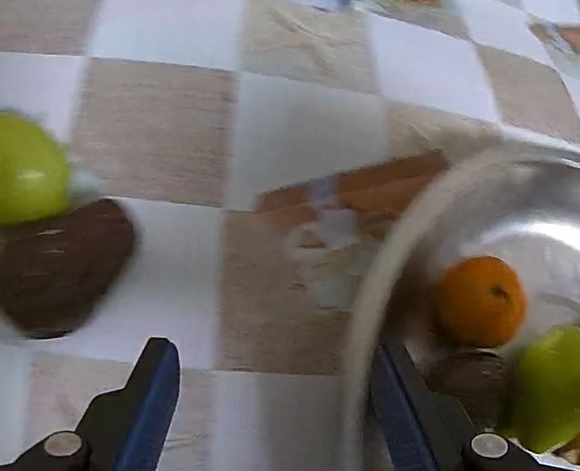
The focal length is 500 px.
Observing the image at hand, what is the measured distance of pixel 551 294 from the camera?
20.8 cm

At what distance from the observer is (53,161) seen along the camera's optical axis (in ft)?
0.47

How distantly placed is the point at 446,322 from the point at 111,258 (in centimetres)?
12.1

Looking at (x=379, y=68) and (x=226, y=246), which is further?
(x=379, y=68)

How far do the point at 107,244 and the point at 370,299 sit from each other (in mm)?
83

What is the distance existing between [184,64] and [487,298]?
0.497ft

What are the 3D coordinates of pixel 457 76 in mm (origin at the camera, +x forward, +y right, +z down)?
(232, 85, -80)

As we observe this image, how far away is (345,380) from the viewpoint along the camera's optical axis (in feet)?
0.46

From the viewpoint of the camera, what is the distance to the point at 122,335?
15.9cm

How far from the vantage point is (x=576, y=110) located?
24.7cm

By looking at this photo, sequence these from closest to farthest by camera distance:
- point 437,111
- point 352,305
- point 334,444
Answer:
point 334,444 → point 352,305 → point 437,111

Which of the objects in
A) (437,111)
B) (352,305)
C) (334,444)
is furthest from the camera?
(437,111)

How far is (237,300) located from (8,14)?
16.6 cm

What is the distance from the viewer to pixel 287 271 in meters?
0.18

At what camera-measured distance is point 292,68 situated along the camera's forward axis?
20.7cm

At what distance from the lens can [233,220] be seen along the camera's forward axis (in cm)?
18.3

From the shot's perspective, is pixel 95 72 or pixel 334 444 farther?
pixel 95 72

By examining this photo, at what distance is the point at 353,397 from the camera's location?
139 millimetres

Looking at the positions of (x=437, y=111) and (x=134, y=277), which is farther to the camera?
(x=437, y=111)

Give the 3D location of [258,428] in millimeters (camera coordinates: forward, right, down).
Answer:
(160, -10, 66)

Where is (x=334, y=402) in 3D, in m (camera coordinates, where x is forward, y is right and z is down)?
(0.169, 0.016, 0.060)

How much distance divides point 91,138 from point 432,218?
130mm

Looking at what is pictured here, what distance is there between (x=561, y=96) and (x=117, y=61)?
0.784ft
